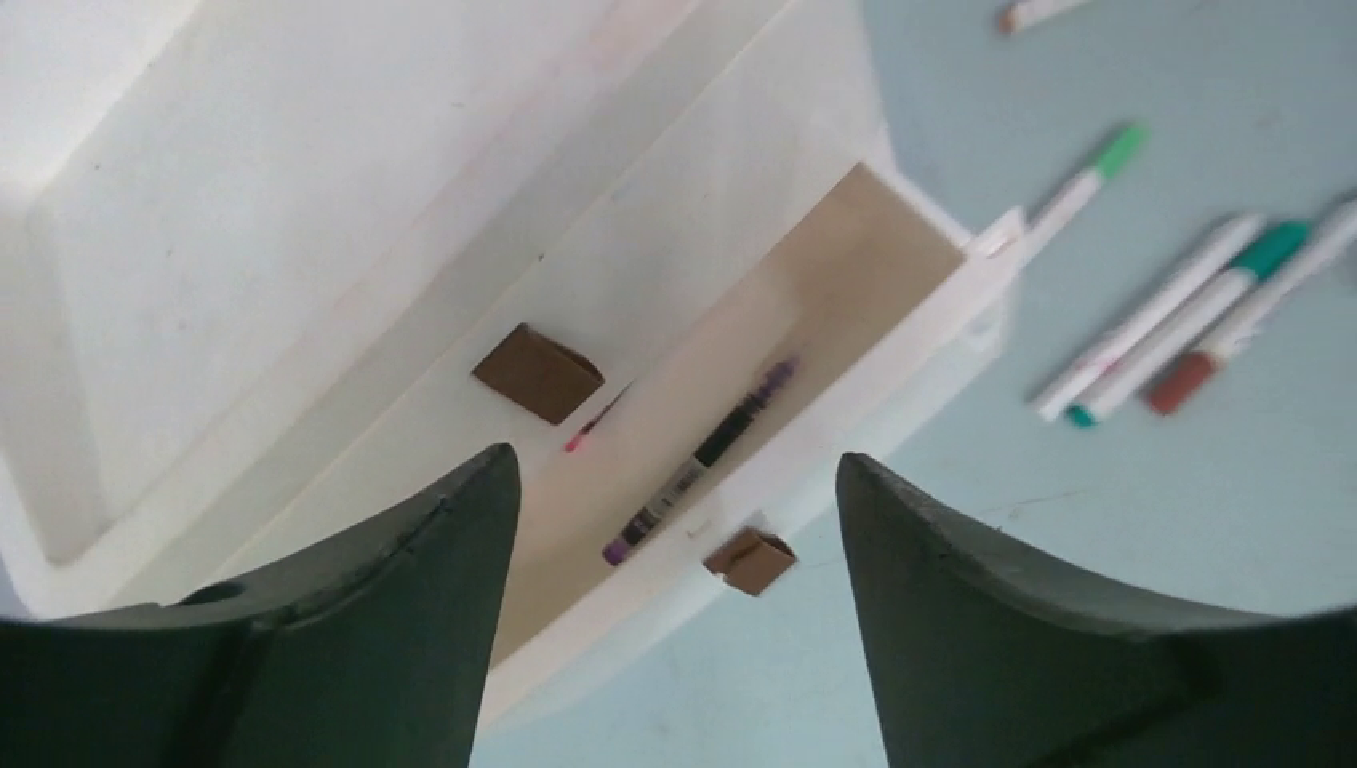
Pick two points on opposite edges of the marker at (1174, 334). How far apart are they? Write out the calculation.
Real size ≈ 12.4 cm
Edge pixels: (1074, 421), (1303, 223)
Apparent size = √((1303 − 1074)² + (421 − 223)²) = 303 px
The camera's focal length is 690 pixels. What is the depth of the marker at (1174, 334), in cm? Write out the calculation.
Distance from the camera = focal length × real size ÷ apparent size = 690 × 12.4 ÷ 303 = 28.2 cm
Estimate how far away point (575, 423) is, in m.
0.224
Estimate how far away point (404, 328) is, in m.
0.159
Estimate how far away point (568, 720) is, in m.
0.381
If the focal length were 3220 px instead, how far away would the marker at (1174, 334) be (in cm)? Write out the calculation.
Distance from the camera = focal length × real size ÷ apparent size = 3220 × 12.4 ÷ 303 = 131.8 cm
